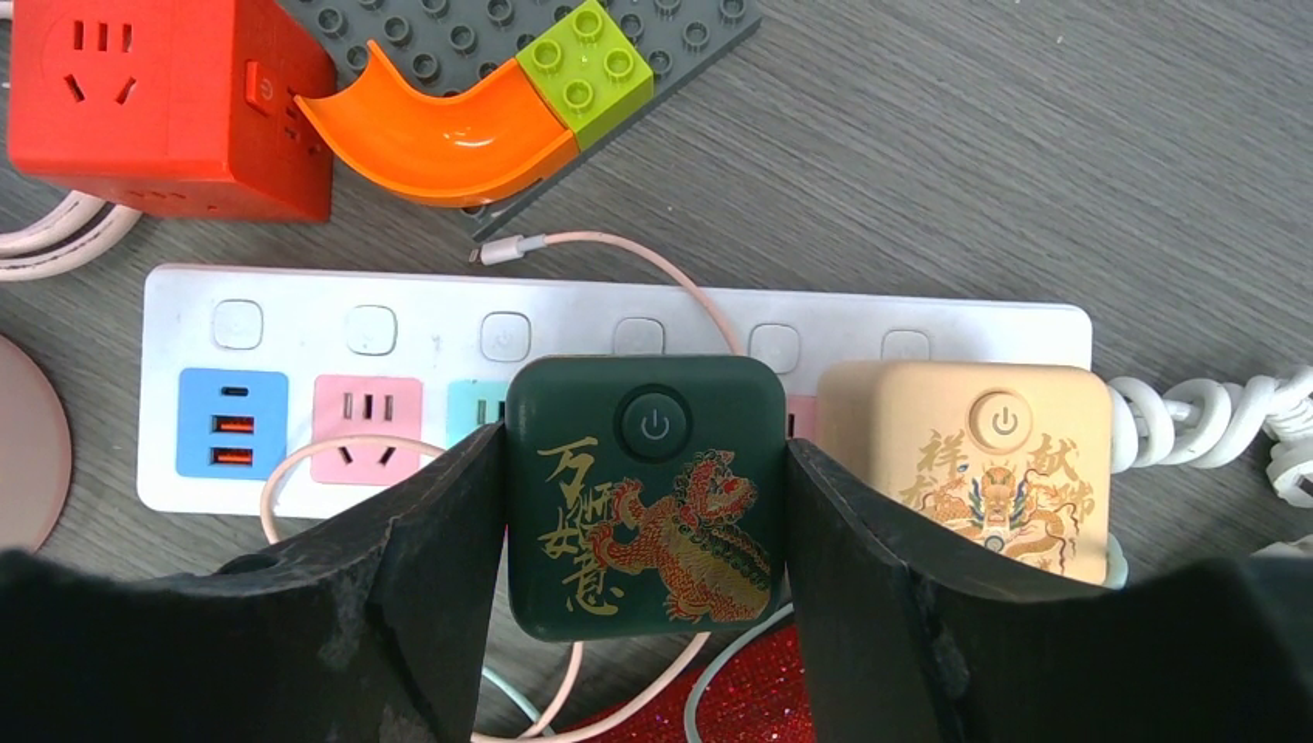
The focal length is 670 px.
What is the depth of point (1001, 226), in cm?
24.1
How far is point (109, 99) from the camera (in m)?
0.18
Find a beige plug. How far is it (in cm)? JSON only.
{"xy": [977, 440], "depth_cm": 15.1}
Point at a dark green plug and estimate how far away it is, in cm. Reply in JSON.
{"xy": [644, 434], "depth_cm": 13.0}
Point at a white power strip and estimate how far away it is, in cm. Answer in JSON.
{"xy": [445, 333], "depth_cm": 20.8}
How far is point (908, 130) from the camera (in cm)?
24.0
